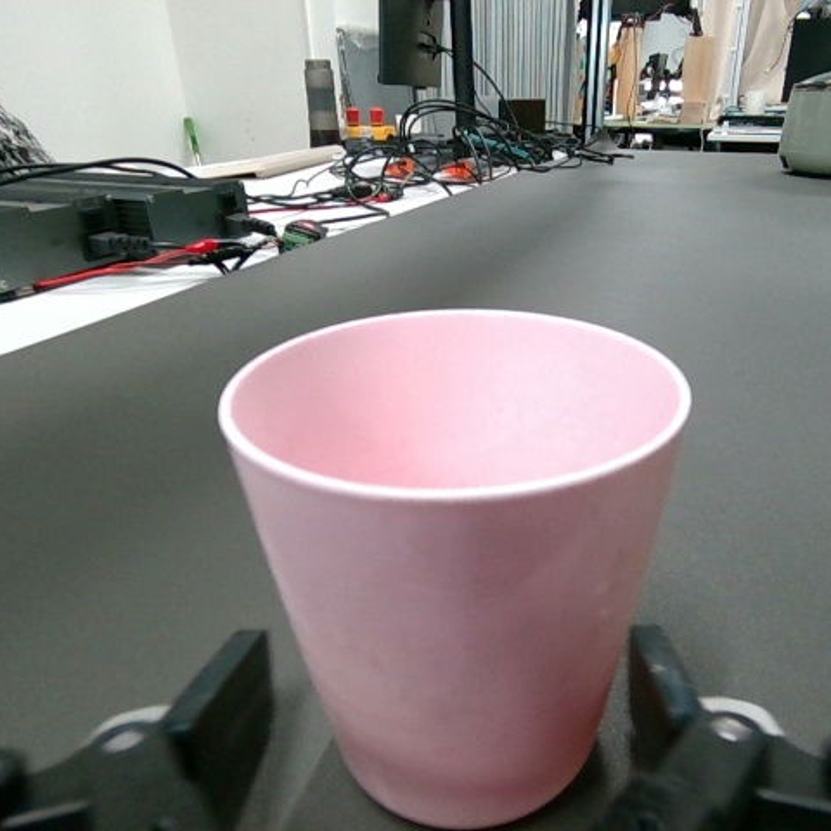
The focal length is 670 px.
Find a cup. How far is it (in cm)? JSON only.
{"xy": [452, 471], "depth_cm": 15.4}
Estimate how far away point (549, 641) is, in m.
0.099
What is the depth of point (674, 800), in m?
0.085
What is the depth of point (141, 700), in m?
0.152
